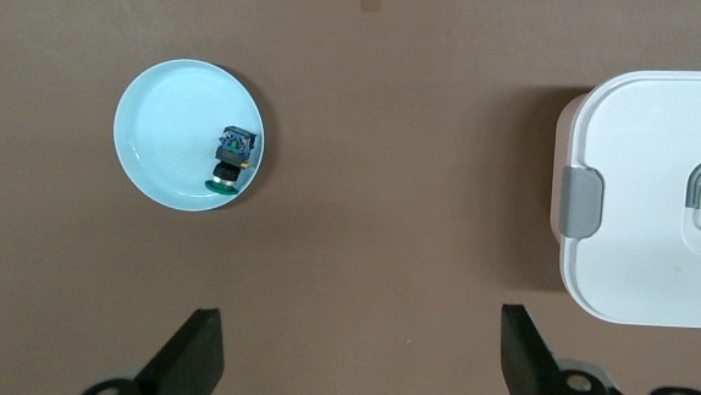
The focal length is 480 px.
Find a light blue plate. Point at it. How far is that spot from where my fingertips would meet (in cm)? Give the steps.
Where the fingertips would meet: at (365, 315), depth ~ 16.4 cm
Light blue plate: at (175, 111), depth ~ 58.3 cm
Forward = object depth - fingertip depth = 58.3 - 16.4 = 41.9 cm
Right of the fingertips ~ -26.1 cm
Down from the fingertips ~ -9.2 cm
Distance = sqrt(forward**2 + right**2 + down**2) = sqrt(41.9**2 + (-26.1)**2 + (-9.2)**2) = 50.2 cm
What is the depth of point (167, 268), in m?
0.612
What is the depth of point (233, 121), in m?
0.582
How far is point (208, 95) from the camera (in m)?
0.578
